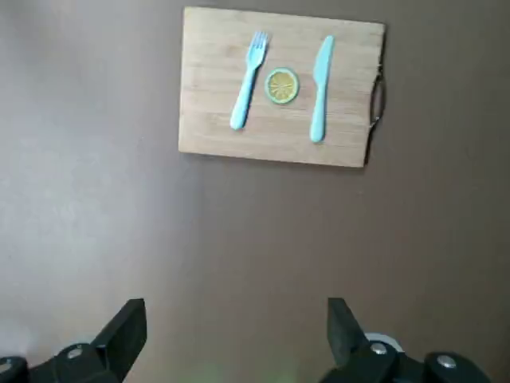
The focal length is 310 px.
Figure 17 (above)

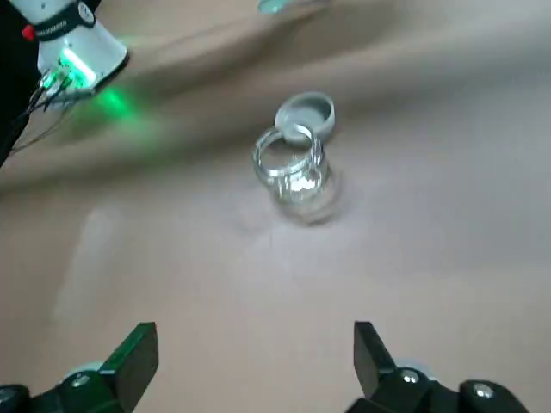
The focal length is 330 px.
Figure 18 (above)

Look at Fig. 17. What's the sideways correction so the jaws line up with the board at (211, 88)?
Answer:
0.068 m left
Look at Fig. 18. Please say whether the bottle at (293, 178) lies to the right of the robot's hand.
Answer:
yes
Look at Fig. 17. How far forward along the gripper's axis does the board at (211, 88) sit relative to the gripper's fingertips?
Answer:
~0.389 m
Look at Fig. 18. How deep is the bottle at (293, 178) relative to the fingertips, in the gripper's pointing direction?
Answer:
~0.238 m
